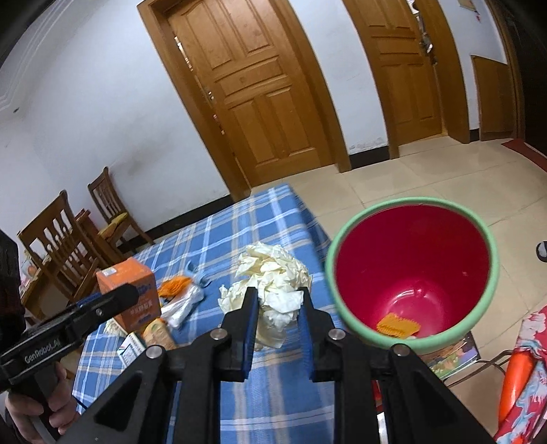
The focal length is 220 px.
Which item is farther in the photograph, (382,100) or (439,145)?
(439,145)

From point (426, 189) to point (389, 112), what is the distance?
0.66 meters

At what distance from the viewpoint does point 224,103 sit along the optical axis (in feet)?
5.11

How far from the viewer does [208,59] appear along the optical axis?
1.32 m

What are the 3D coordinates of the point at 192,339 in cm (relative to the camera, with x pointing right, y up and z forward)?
(-10.5, -15.0, 23.6)

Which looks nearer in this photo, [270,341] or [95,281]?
[270,341]

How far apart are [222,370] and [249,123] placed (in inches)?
71.78

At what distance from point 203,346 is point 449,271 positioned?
1.399ft

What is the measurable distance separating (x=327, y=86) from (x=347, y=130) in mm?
357

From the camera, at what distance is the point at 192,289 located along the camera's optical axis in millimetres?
277

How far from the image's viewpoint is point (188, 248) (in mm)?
423

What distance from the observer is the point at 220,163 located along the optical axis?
1617mm

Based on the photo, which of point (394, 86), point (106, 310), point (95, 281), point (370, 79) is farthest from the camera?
point (394, 86)

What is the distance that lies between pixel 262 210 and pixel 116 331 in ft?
1.16

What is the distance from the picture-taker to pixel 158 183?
1672mm

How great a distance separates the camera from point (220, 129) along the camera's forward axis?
1674mm

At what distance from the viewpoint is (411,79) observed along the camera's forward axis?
52.82 inches

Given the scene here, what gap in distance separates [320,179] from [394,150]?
674mm

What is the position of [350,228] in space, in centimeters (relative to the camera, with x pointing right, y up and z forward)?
(12.0, -0.9, 32.5)

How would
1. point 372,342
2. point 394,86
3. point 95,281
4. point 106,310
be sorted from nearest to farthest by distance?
point 106,310, point 372,342, point 95,281, point 394,86

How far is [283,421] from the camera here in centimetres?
12.7

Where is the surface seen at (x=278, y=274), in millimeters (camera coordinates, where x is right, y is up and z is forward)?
(3, -30, 123)

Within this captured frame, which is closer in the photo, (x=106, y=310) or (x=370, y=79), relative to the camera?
(x=106, y=310)
